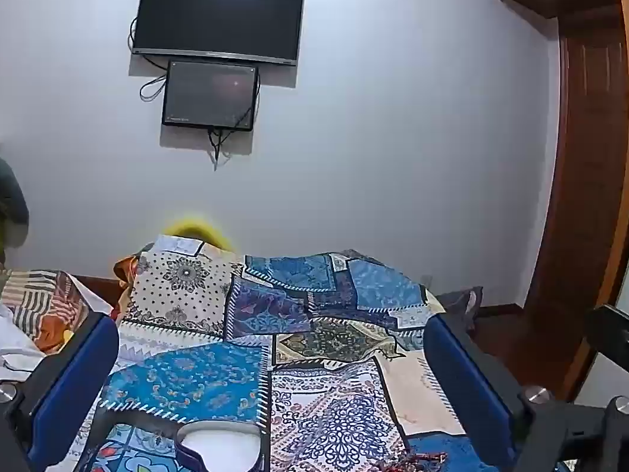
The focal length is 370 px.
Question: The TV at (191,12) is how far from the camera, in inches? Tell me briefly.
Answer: About 56.0 in from the camera.

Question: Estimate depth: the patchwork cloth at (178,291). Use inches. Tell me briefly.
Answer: 30.8 in or so.

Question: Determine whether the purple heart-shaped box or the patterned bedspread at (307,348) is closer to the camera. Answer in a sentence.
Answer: The purple heart-shaped box is closest.

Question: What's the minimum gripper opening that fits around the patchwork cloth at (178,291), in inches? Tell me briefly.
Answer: The patchwork cloth at (178,291): about 8.4 in.

